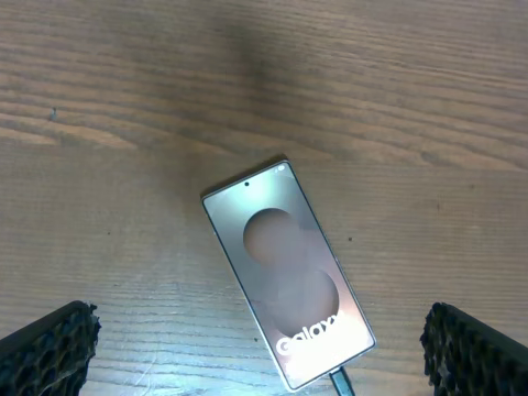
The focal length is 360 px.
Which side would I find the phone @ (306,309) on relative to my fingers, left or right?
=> right
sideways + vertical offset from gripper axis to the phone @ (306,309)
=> right by 0.033 m, down by 0.123 m
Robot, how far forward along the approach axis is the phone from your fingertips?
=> 0.136 m
